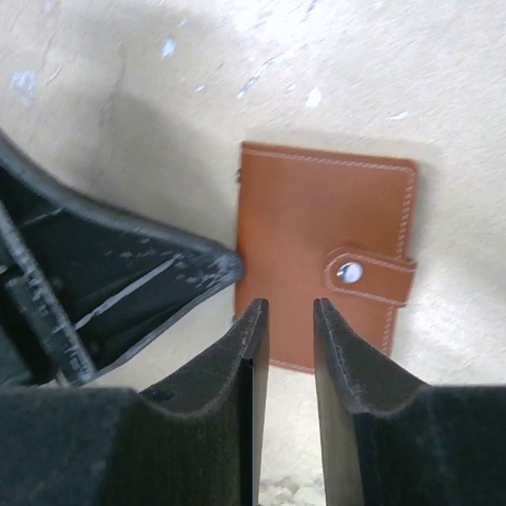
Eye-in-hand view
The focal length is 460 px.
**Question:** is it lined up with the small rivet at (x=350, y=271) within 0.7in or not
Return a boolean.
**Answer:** False

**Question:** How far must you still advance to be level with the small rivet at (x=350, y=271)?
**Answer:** 1.6in.

